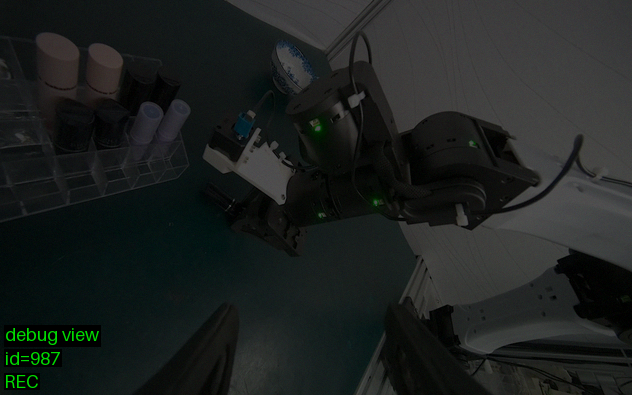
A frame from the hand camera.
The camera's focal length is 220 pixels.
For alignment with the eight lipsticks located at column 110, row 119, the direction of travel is left.
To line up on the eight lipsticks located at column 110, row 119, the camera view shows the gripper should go up.
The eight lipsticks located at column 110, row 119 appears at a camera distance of seventeen centimetres.
